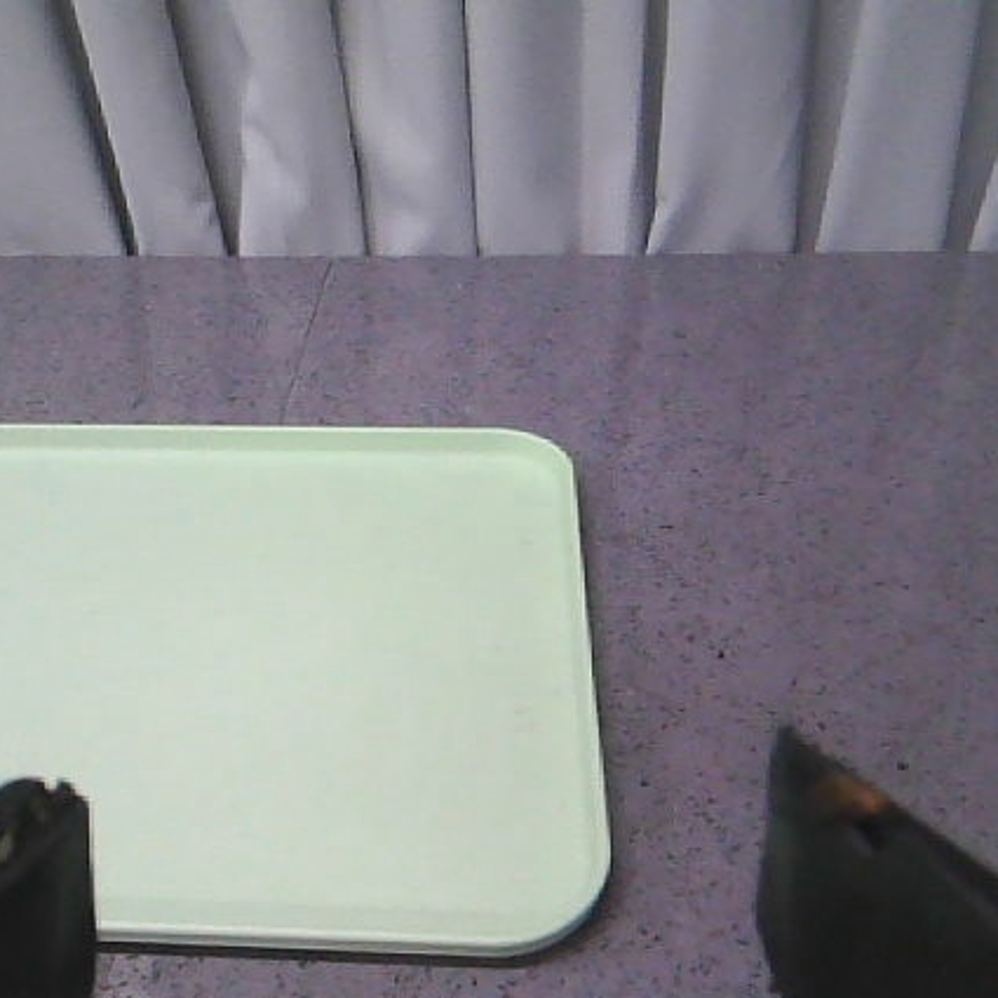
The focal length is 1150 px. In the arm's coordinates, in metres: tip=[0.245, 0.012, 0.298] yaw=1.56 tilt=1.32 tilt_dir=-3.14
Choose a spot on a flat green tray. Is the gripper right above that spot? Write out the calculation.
Flat green tray: at (120, 661)
Going straight down, the gripper lands: below the picture
Offset right in the picture ≈ -0.118 m
Offset up in the picture ≈ 0.242 m
Picture right, in the arm's axes = (cos(yaw), sin(yaw)) = (cos(1.56), sin(1.56)) = (0.011, 1.000)
Picture up, in the arm's axes = (-sin(yaw), cos(yaw)) = (-1.000, 0.011)
Move = offset right · picture right + offset up · picture up = -0.118 · (0.011, 1.000) + 0.242 · (-1.000, 0.011) = (-0.243, -0.115) m
Goal = tip + move = (0.245, 0.012) + (-0.243, -0.115) = (0.002, -0.103) m
Distance to move = √((-0.243)² + (-0.115)²) = 0.269 m
Lined up (within 0.02 m)? 0.269 ≥ 0.02, so no
